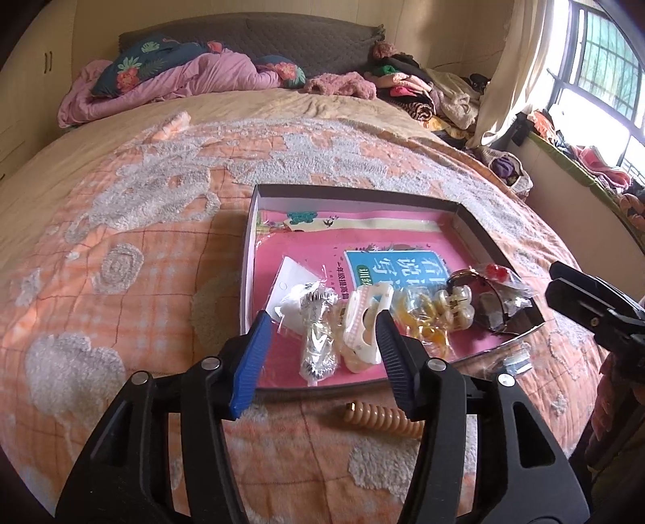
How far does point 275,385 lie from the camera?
0.515ft

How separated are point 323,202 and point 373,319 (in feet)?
0.573

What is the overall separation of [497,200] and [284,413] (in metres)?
0.595

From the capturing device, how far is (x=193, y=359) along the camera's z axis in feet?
0.517

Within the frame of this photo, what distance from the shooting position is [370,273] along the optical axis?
244mm

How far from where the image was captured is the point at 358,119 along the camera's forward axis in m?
0.790

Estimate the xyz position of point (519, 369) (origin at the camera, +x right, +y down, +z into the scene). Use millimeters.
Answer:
(186, 106, 160)

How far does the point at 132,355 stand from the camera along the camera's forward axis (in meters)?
0.143

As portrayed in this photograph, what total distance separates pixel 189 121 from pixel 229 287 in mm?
595

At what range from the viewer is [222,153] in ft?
1.336

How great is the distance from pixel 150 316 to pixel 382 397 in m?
0.201

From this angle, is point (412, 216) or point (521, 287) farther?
point (412, 216)

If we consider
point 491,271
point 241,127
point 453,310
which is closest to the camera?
point 453,310

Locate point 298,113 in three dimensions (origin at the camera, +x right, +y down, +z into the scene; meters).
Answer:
(-0.081, -0.487, 0.741)

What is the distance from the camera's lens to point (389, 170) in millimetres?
460

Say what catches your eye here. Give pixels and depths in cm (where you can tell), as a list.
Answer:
- shallow box (355, 198): 31.0 cm
- orange spiral hair tie (383, 415)

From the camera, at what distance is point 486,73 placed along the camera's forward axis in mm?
1276

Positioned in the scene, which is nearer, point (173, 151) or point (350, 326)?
point (350, 326)
